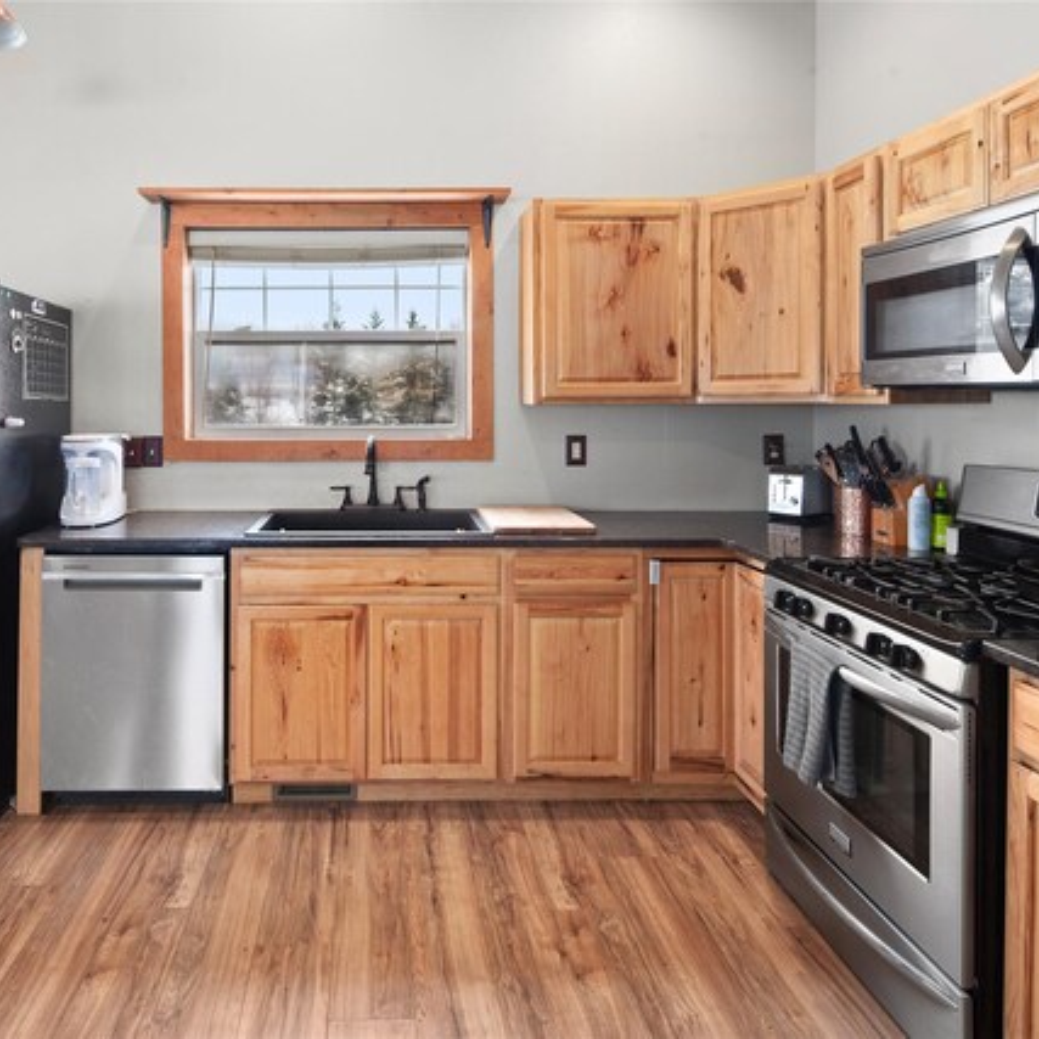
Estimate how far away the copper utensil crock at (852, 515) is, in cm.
330.3
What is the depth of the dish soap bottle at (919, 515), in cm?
299.2
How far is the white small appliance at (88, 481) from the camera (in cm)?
358.4
